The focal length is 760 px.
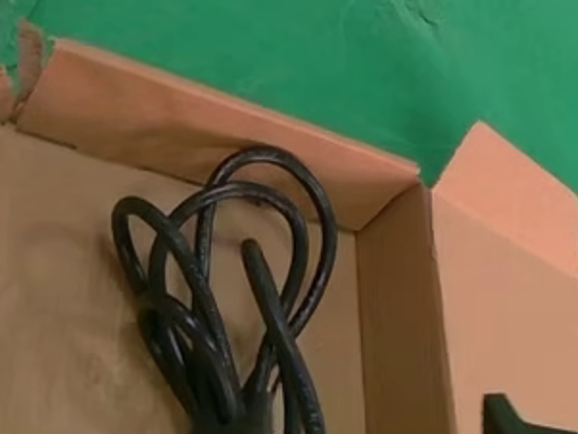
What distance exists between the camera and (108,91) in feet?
0.950

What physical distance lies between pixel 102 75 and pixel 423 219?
15.6 centimetres

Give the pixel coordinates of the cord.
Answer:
(231, 292)

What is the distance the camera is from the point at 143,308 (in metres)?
0.304

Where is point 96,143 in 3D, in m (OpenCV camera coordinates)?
(-0.080, -0.031, 0.316)

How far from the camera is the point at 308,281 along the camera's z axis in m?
0.353

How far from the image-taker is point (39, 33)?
0.280 metres

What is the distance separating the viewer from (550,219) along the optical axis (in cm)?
43.7

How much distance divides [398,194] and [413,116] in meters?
0.093

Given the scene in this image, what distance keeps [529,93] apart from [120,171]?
1.039 feet

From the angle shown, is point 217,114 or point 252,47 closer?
point 217,114

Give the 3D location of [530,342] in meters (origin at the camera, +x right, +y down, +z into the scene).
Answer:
(0.125, 0.064, 0.389)

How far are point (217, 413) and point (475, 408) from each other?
0.114m

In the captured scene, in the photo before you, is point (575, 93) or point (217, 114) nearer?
point (217, 114)

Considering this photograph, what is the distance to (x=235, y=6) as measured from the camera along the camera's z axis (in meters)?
0.402

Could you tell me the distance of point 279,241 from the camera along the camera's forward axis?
14.06 inches

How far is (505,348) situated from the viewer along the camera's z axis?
0.364 m

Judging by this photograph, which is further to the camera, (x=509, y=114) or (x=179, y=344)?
(x=509, y=114)
